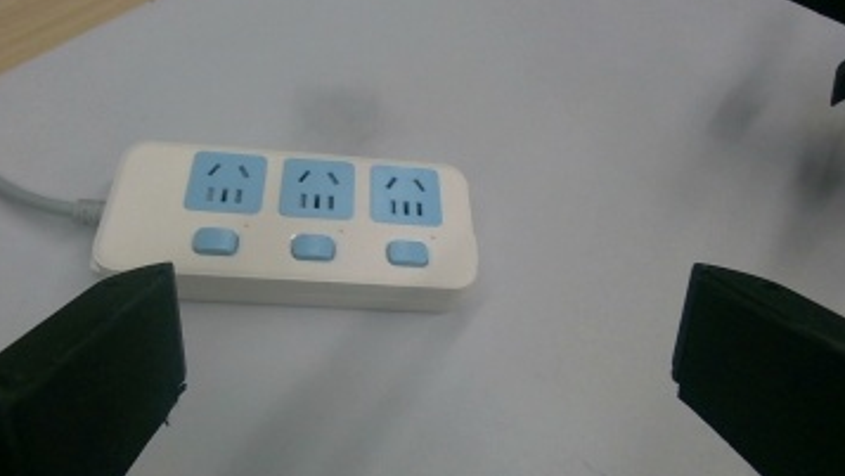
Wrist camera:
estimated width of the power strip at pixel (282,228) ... 7.3 cm
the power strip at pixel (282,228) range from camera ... 23.0 cm
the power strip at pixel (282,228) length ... 16.4 cm
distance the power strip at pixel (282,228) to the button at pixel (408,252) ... 5.7 cm
